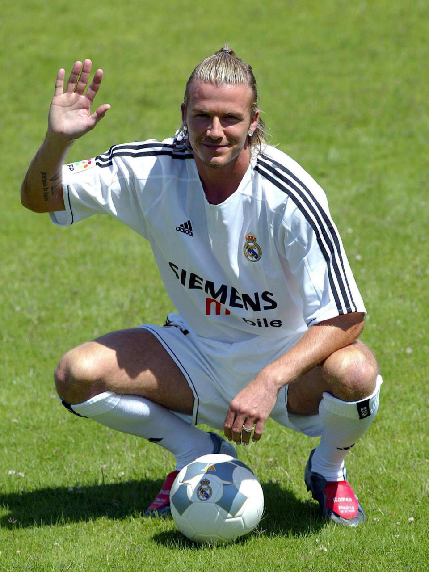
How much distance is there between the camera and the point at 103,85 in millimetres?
30578

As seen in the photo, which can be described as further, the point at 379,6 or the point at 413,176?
the point at 379,6

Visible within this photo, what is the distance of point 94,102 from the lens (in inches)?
1134

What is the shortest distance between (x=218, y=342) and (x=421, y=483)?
1450 mm

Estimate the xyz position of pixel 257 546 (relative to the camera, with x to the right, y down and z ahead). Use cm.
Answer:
(22, 133, 787)

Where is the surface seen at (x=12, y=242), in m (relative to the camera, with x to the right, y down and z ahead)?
(-2.51, -0.54, 19.16)

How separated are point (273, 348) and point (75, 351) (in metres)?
1.14

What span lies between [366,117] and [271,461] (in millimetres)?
16619

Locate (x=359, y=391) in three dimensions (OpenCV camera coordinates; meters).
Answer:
(0.74, 0.54, 7.86)

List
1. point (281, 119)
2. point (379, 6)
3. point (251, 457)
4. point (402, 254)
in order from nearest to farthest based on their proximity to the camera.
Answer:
point (251, 457), point (402, 254), point (281, 119), point (379, 6)

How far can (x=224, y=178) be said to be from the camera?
8.42m

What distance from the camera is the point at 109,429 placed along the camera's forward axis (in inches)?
438

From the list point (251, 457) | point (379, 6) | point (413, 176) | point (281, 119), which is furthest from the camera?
point (379, 6)

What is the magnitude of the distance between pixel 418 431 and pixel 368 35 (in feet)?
75.0

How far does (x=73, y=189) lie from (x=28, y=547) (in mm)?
2024

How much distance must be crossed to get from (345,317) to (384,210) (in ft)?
38.7

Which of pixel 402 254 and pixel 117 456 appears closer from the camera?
pixel 117 456

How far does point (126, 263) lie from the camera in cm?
1775

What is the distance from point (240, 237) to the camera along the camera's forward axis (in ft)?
27.7

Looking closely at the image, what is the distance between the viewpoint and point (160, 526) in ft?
27.9

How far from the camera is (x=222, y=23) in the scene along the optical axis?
115 ft

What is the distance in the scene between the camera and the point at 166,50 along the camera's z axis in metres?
33.5
